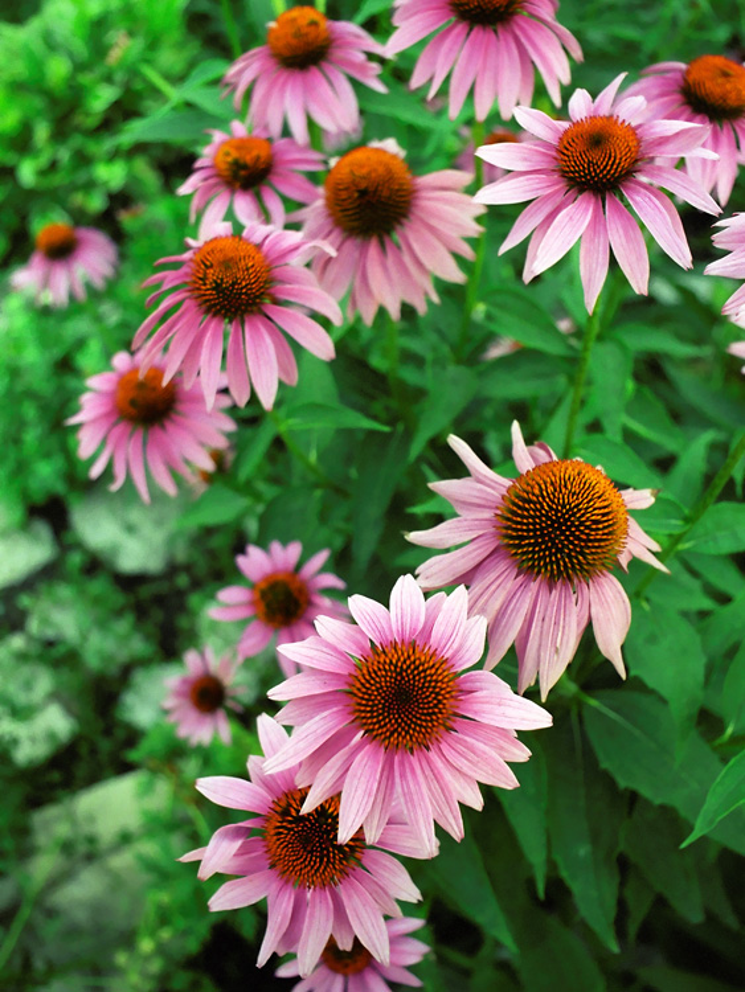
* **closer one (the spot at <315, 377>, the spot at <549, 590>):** spot at <549, 590>
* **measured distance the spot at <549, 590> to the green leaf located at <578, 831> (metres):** 0.139
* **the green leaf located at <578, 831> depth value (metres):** 0.472
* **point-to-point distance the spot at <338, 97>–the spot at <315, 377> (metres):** 0.121
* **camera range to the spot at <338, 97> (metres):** 0.519
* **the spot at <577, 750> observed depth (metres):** 0.489
